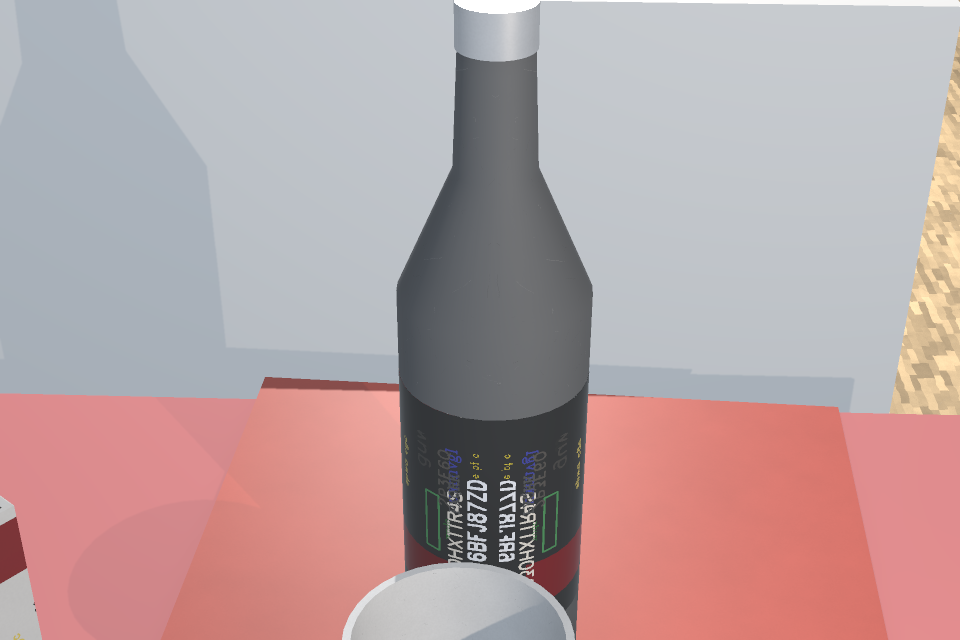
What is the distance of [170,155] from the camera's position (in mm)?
1009

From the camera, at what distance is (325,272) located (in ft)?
3.46

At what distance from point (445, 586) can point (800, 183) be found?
55.6 centimetres

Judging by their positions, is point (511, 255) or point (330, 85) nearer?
point (511, 255)

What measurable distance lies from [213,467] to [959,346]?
1578 mm

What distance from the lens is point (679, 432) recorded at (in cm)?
79.3

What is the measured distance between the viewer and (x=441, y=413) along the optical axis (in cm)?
54.8

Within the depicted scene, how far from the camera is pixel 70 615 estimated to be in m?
0.67

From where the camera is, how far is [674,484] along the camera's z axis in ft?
2.47

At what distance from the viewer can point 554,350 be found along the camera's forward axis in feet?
1.75

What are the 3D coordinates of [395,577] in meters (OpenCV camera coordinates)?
(-0.031, 0.095, 0.530)

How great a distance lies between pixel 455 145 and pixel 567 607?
0.21 metres

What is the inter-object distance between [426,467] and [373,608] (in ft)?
0.22

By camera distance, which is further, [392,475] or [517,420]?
[392,475]

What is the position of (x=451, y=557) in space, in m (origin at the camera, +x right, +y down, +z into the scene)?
(-0.012, 0.096, 0.582)

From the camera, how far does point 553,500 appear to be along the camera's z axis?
0.57 meters

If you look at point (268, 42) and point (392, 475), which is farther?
point (268, 42)
